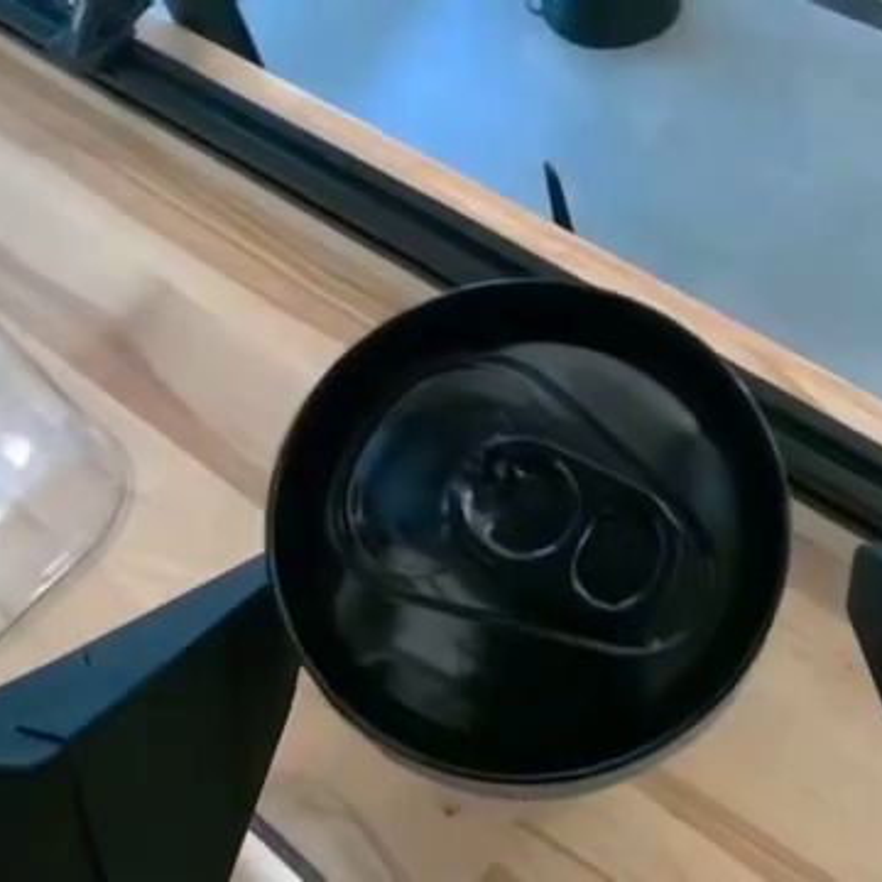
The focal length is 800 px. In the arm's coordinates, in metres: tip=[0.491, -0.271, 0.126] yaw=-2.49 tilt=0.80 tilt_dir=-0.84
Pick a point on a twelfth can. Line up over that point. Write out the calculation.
Twelfth can: pixel (530, 525)
Where the gripper would land: (590, 575)
Offset right in the picture ≈ -0.007 m
Offset up in the picture ≈ -0.002 m
Picture right, in the arm's axes = (cos(yaw), sin(yaw)) = (cos(-2.49), sin(-2.49)) = (-0.795, -0.606)
Picture up, in the arm's axes = (-sin(yaw), cos(yaw)) = (0.606, -0.795)
Move = offset right × picture right + offset up × picture up = -0.007 × (-0.795, -0.606) + (-0.002) × (0.606, -0.795) = (0.004, 0.006) m
New position = tip + move = (0.491, -0.271) + (0.004, 0.006) = (0.495, -0.265) m
Length of the move = √(0.004² + 0.006²) = 0.007 m
Lined up to begin with (within 0.02 m)? 0.007 < 0.02, so yes
